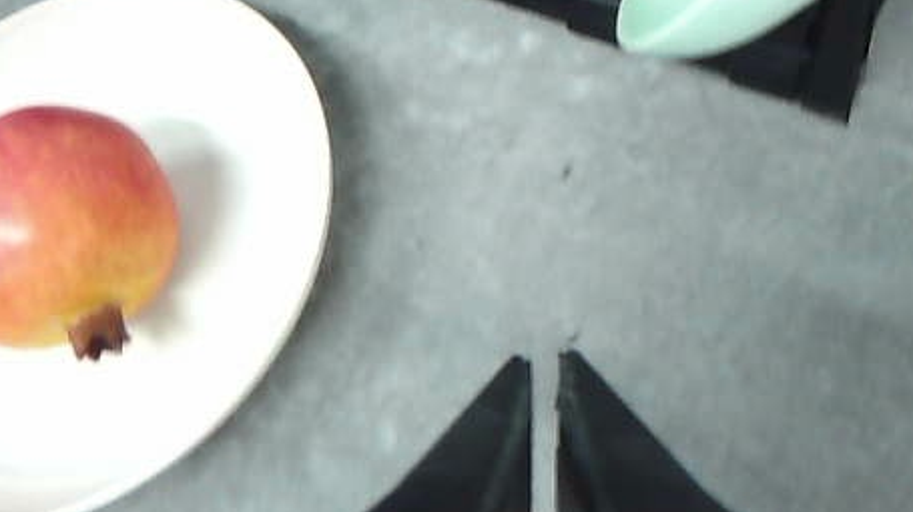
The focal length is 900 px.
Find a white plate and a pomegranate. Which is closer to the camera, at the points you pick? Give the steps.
White plate: at (247, 91), depth ≈ 34.5 cm
Pomegranate: at (37, 223), depth ≈ 26.6 cm
Compare the depths: 26.6 < 34.5
Closer to the camera: pomegranate
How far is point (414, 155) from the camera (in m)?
0.328
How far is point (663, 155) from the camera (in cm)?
30.6
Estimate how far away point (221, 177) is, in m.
0.341
